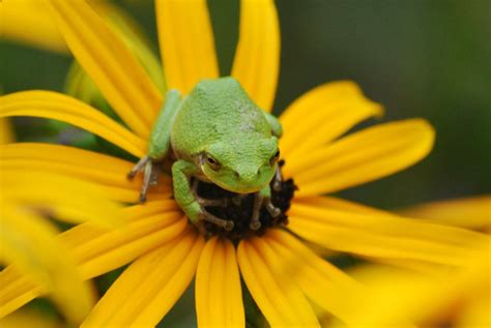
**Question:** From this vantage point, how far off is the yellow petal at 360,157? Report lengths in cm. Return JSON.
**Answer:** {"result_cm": 21.2}

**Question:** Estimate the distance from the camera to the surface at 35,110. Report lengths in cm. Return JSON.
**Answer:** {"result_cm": 18.7}

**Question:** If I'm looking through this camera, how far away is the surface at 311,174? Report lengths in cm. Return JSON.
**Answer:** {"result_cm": 20.9}

